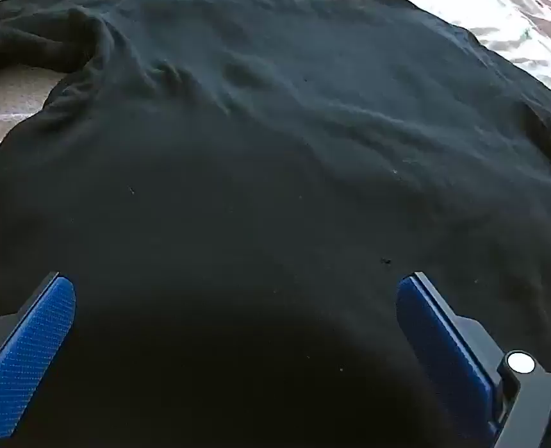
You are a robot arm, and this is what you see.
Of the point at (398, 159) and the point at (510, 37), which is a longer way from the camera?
The point at (510, 37).
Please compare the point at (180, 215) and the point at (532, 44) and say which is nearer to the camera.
The point at (180, 215).
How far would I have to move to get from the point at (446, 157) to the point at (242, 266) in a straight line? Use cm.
Approx. 16.7 centimeters.
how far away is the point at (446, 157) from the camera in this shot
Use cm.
Approx. 24.5 centimeters.
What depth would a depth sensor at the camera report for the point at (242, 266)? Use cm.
Approx. 15.7 centimeters.
